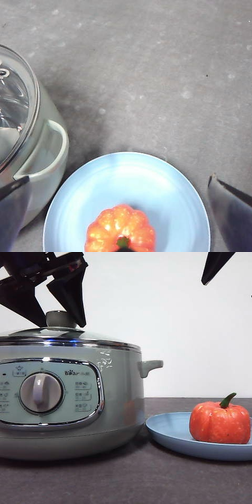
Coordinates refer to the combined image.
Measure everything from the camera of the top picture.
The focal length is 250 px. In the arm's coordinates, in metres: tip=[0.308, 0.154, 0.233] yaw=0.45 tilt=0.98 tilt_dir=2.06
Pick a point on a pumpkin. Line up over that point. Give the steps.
Pumpkin: pixel (119, 227)
Where the gripper would land: (127, 245)
Error right in the picture ≈ -0.008 m
Error up in the picture ≈ 0.018 m
Picture right, in the arm's axes = (cos(yaw), sin(yaw)) = (cos(0.45), sin(0.45)) = (0.900, 0.435)
Picture up, in the arm's axes = (-sin(yaw), cos(yaw)) = (-0.435, 0.900)
Move = error right · picture right + error up · picture up = -0.008 · (0.900, 0.435) + 0.018 · (-0.435, 0.900) = (-0.015, 0.013) m
Target = tip + move = (0.308, 0.154) + (-0.015, 0.013) = (0.293, 0.167) m
Length of the move = √((-0.015)² + 0.013²) = 0.01985 m
Lined up to begin with (within 0.02 m)? 0.01985 < 0.02, so yes
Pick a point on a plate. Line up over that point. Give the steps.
Plate: pixel (122, 179)
Where the gripper would land: (127, 245)
Error right in the picture ≈ -0.008 m
Error up in the picture ≈ 0.096 m
Picture right, in the arm's axes = (cos(yaw), sin(yaw)) = (cos(0.45), sin(0.45)) = (0.900, 0.435)
Picture up, in the arm's axes = (-sin(yaw), cos(yaw)) = (-0.435, 0.900)
Move = error right · picture right + error up · picture up = -0.008 · (0.900, 0.435) + 0.096 · (-0.435, 0.900) = (-0.049, 0.083) m
Target = tip + move = (0.308, 0.154) + (-0.049, 0.083) = (0.259, 0.237) m
Length of the move = √((-0.049)² + 0.083²) = 0.096 m
Lined up to begin with (within 0.02 m)? 0.096 ≥ 0.02, so no
